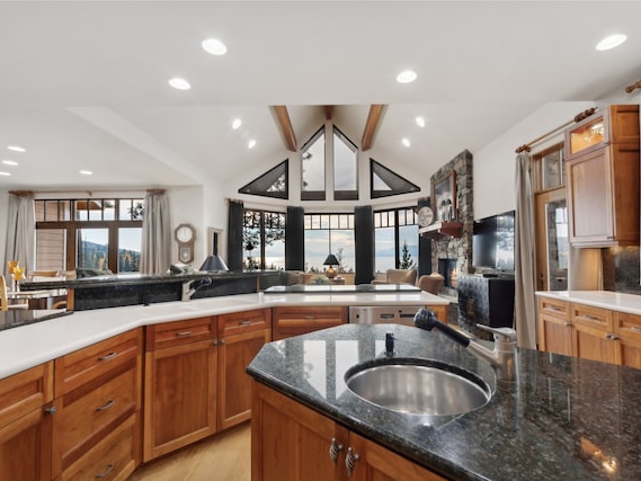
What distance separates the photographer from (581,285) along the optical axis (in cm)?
254

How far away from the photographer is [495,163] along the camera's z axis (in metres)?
4.35

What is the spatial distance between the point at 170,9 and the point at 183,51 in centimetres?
37

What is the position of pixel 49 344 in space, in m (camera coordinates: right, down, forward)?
(-1.14, 0.44, 1.29)

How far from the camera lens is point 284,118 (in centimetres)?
612

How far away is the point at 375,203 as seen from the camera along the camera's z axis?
7911mm

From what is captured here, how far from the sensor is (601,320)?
1872 mm

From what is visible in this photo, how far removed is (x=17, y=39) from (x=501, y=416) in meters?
3.08

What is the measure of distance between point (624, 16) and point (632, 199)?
3.88 feet

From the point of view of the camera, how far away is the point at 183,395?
1.86 metres

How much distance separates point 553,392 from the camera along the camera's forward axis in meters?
0.71

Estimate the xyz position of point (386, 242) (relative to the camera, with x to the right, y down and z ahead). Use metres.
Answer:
(1.80, 0.06, 7.92)

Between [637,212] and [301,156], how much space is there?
23.7 feet

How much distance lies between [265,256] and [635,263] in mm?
6840

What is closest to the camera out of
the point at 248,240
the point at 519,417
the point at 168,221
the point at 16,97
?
the point at 519,417

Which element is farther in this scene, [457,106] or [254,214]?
[254,214]

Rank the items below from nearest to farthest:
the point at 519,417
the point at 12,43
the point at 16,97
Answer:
the point at 519,417 → the point at 12,43 → the point at 16,97

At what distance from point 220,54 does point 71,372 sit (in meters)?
2.02

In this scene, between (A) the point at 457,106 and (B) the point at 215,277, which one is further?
(A) the point at 457,106

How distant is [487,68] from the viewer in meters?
2.13

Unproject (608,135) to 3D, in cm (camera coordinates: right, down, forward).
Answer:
(209, -76, 208)

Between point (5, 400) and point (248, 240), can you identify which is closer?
point (5, 400)

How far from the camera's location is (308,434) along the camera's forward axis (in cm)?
76
